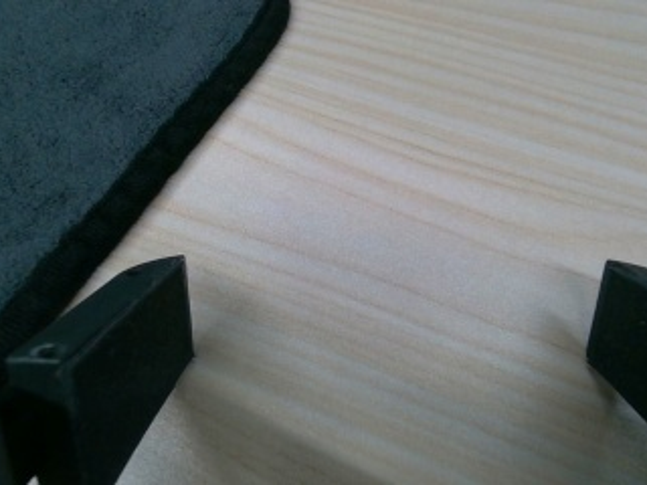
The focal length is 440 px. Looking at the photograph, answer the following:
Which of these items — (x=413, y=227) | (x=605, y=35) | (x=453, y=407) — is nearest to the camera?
(x=453, y=407)

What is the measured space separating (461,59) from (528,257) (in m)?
0.072

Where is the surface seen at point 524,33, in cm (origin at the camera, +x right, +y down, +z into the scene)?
(6.9, -7.1, 14.5)

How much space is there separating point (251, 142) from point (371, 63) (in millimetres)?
48

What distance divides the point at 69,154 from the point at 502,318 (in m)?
0.120

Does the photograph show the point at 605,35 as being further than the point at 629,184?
Yes

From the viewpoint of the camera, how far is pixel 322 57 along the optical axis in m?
0.143

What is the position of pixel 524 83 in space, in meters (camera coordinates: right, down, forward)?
(0.063, -0.050, 0.135)

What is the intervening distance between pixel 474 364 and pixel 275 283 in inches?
1.93

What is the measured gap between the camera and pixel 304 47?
146mm

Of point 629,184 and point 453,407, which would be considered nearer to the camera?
point 453,407

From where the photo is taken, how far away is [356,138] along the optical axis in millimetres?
127

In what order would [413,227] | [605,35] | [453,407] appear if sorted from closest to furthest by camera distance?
1. [453,407]
2. [413,227]
3. [605,35]

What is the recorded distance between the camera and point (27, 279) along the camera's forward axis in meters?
0.104

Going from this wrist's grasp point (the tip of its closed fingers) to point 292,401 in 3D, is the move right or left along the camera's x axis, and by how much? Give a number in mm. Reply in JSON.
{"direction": "left", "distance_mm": 21}

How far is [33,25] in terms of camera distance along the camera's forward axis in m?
0.150

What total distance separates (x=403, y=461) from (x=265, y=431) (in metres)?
0.029

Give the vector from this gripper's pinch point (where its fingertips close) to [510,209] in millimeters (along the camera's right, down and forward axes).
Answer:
(35, -15, 2)

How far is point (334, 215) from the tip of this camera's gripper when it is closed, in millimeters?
18

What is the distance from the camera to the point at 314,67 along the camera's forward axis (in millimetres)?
141

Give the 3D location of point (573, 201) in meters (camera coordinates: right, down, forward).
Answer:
(0.067, -0.011, 0.114)

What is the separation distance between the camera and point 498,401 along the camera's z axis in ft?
0.301

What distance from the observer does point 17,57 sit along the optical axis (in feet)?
0.468

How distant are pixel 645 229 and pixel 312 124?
0.310ft

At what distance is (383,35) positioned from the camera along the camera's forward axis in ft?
0.483

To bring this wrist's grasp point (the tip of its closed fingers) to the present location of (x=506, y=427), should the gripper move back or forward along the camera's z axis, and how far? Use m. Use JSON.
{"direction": "back", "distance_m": 0.023}

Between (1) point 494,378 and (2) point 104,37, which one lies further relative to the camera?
(2) point 104,37
